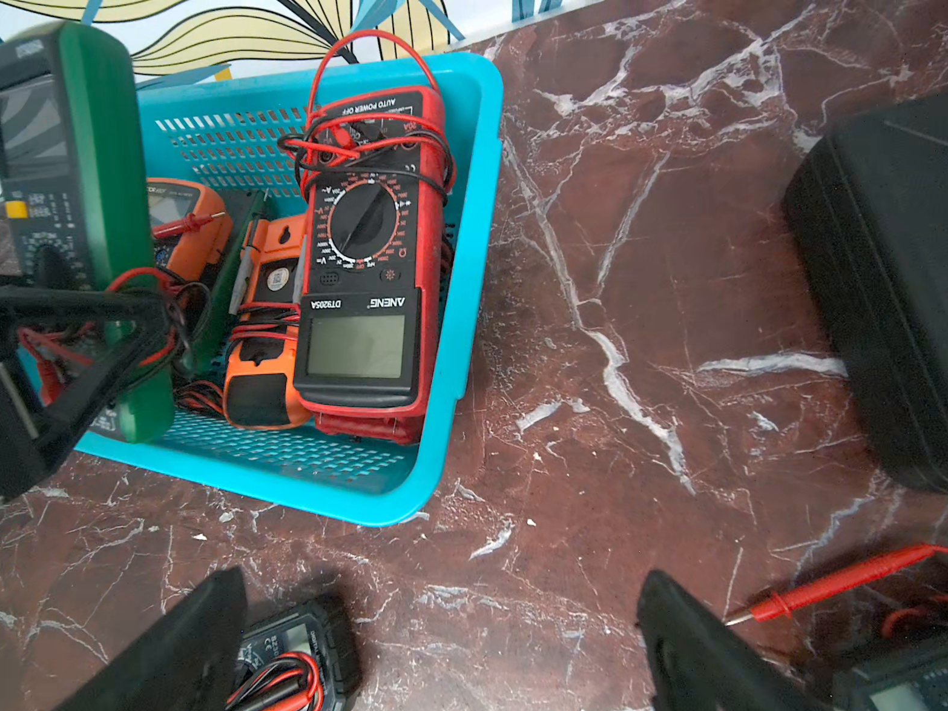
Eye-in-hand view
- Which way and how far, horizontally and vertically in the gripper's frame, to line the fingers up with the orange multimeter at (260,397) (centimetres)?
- Left 12.8 centimetres, then down 6.9 centimetres
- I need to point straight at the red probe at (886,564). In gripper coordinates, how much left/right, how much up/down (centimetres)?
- Right 22.9 centimetres, then down 9.2 centimetres
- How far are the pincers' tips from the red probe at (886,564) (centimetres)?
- Approx. 26.0 centimetres
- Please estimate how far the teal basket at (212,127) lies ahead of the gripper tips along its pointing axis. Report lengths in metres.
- Approx. 0.319 metres
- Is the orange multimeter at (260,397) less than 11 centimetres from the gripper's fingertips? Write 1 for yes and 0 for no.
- 0
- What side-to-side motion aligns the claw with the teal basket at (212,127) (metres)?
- Left 0.188 metres
